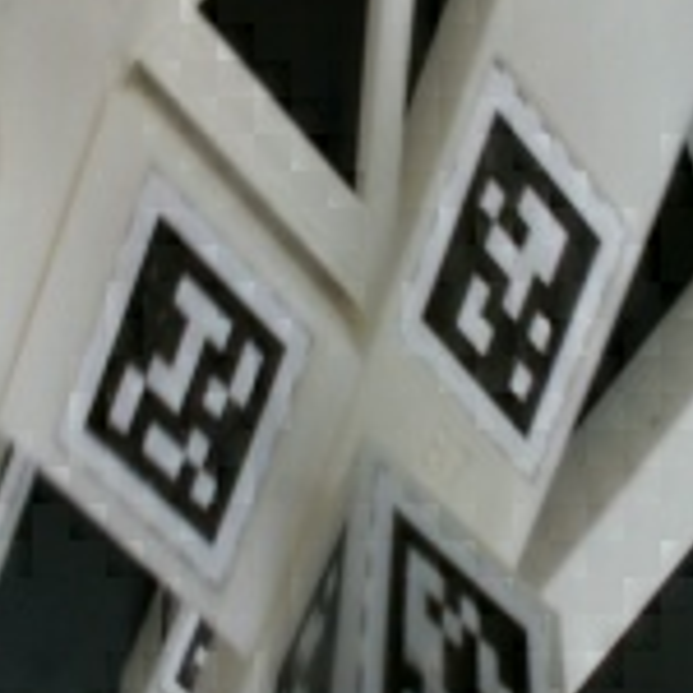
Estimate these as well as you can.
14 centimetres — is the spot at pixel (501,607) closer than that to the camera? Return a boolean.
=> true
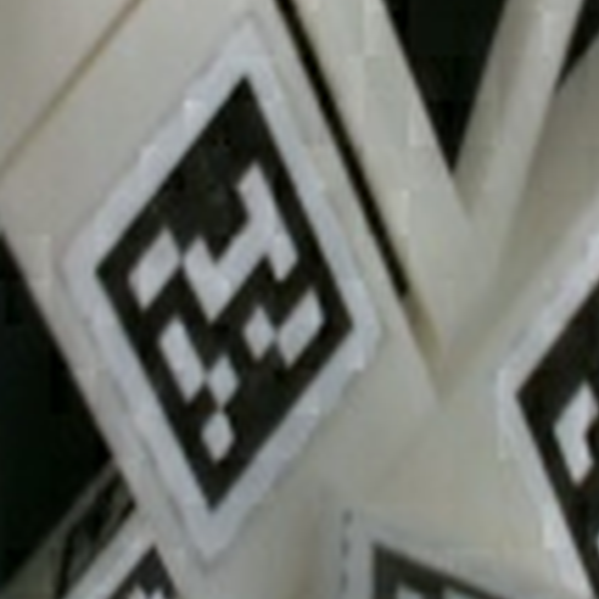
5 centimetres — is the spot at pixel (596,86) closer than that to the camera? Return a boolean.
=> false
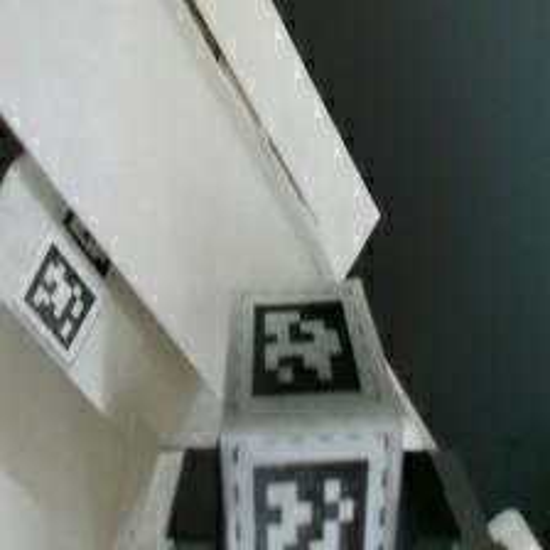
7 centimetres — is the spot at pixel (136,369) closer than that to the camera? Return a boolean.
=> false
